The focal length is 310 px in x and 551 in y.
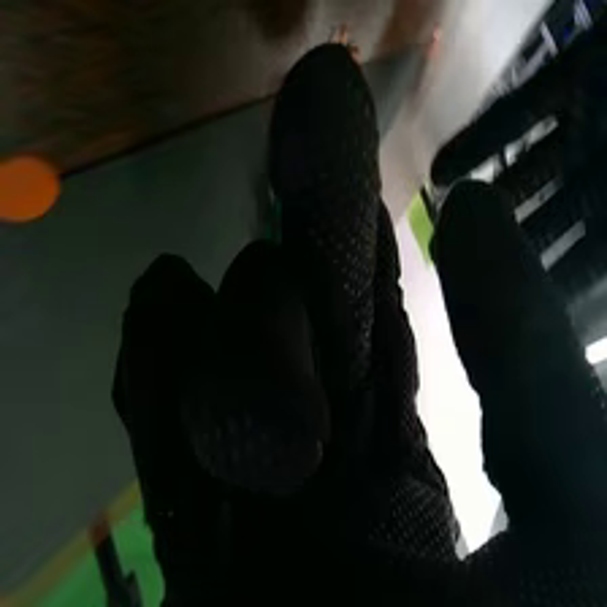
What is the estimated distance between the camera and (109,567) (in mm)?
405

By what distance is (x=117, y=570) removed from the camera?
0.411 metres
